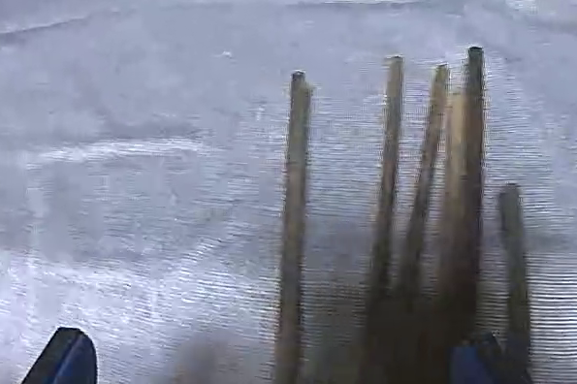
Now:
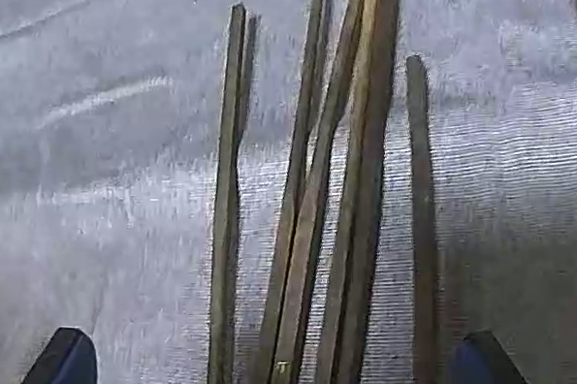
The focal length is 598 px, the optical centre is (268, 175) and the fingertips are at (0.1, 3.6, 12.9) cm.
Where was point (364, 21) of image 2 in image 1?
[448, 127]
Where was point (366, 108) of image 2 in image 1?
[457, 236]
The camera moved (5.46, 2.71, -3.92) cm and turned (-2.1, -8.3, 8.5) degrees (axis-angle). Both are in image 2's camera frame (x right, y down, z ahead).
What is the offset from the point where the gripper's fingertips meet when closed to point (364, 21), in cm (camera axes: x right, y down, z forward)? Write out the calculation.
Match in image 1: (448, 127)
Lens distortion: small
With the camera's turn undone = (448, 127) rotated by (2.1, 8.3, -8.5) degrees = (537, 67)
Disparity in x = 537 - 364 = 173 px
Pixels from centre = 537 - 268 = 269 px
Depth = (focal length · move right - pixels from centre · move ahead) / disparity = (598 · 5.46 - 269 · (-3.92)) / 173 = (3265.08 - (-1054.48)) / 173 = 4319.56 / 173 = 25.0 cm
Right of the camera ≈ 4.2 cm
Down from the camera ≈ -6.6 cm
Offset = (right, down, depth) - fingertips = (4.2, -6.6, 25.0) - (0.1, 3.6, 12.9) = (4.1, -10.2, 12.1) cm
Between the fingers? no
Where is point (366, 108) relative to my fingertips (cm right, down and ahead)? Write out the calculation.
Match in image 1: (457, 236)
Lens distortion: small
With the camera's turn undone = (457, 236) rotated by (2.1, 8.3, -8.5) degrees = (563, 180)
Disparity in x = 563 - 366 = 197 px
Pixels from centre = 563 - 268 = 295 px
Depth = (focal length · move right - pixels from centre · move ahead) / disparity = (598 · 5.46 - 295 · (-3.92)) / 197 = (3265.08 - (-1156.4)) / 197 = 4421.48 / 197 = 22.4 cm
Right of the camera = (x - centre x) · depth / focal length = (366 - 268) · 22.4 / 598 = 3.7 cm
Down from the camera = (y - centre y) · depth / focal length = (108 - 175) · 22.4 / 598 = -2.5 cm
Offset = (right, down, depth) - fingertips = (3.7, -2.5, 22.4) - (0.1, 3.6, 12.9) = (3.6, -6.1, 9.5) cm
Between the fingers? no
